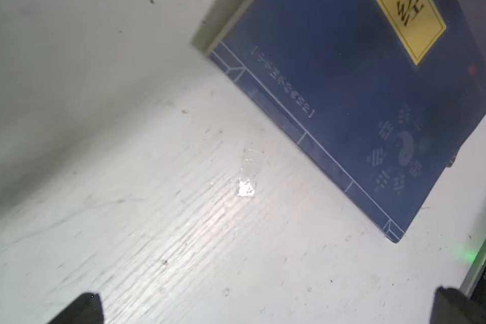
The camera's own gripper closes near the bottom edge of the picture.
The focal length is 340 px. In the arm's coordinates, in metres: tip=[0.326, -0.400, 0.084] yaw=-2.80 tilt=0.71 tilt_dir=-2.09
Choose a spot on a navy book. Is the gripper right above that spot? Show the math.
Navy book: at (345, 45)
Spot straight below the gripper: (176, 230)
Offset right in the picture ≈ 0.092 m
Offset up in the picture ≈ 0.085 m
Picture right, in the arm's axes = (cos(yaw), sin(yaw)) = (cos(-2.80), sin(-2.80)) = (-0.942, -0.335)
Picture up, in the arm's axes = (-sin(yaw), cos(yaw)) = (0.335, -0.942)
Move = offset right * picture right + offset up * picture up = 0.092 * (-0.942, -0.335) + 0.085 * (0.335, -0.942) = (-0.058, -0.111) m
New position = tip + move = (0.326, -0.400) + (-0.058, -0.111) = (0.268, -0.511) m
Length of the move = sqrt((-0.058)^2 + (-0.111)^2) = 0.125 m
Lined up (within 0.02 m)? 0.125 >= 0.02, so no
